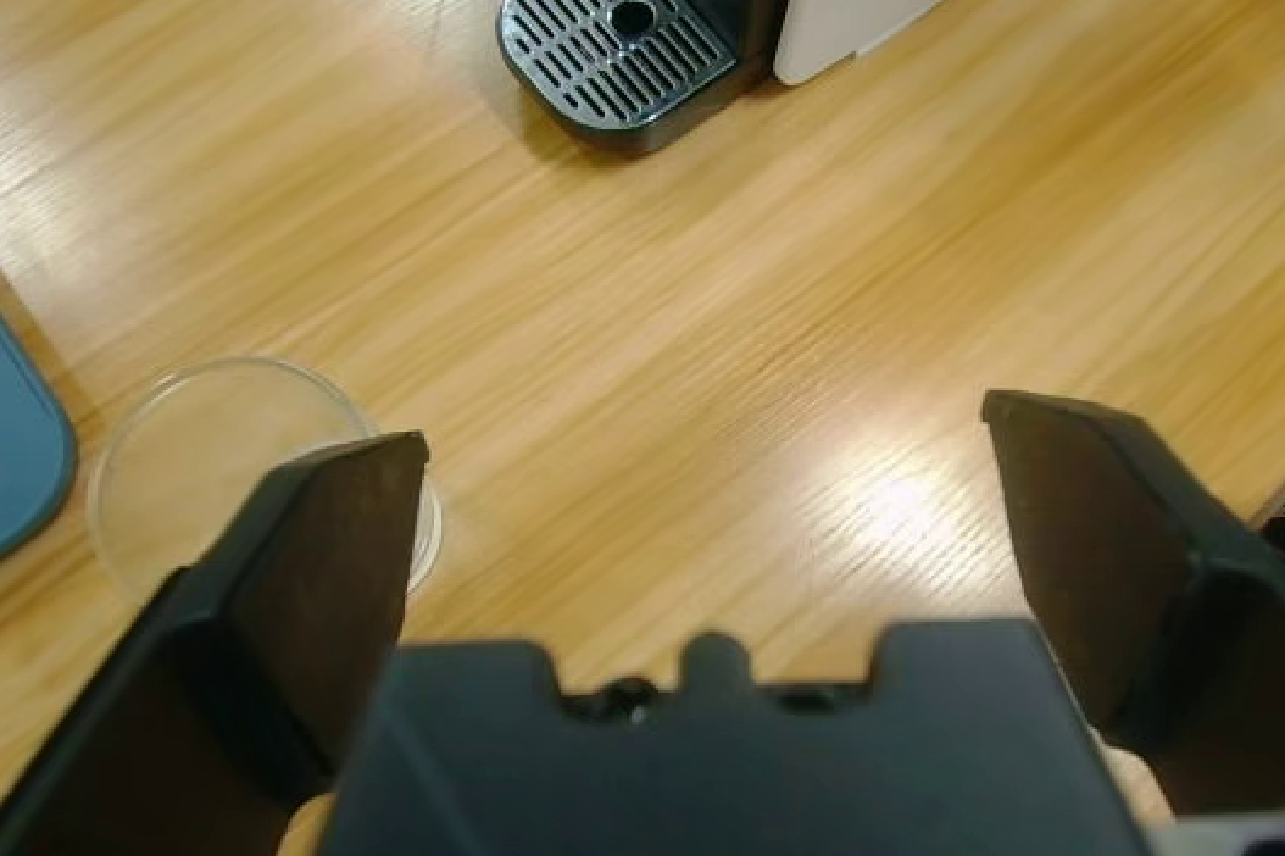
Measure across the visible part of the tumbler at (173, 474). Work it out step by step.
True span ~ 9.8 cm
Opposite edges: (90, 534), (314, 374)
Apparent span = sqrt((314 - 90)**2 + (534 - 374)**2) = 275 px
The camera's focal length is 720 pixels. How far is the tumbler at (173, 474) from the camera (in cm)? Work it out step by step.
Distance = focal length * true span / apparent span = 720 * 9.8 / 275 = 25.7 cm
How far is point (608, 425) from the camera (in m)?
0.29
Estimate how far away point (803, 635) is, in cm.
28.2
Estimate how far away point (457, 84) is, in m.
0.31
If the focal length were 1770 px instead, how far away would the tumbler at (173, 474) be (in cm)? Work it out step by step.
Distance = focal length * true span / apparent span = 1770 * 9.8 / 275 = 63.1 cm
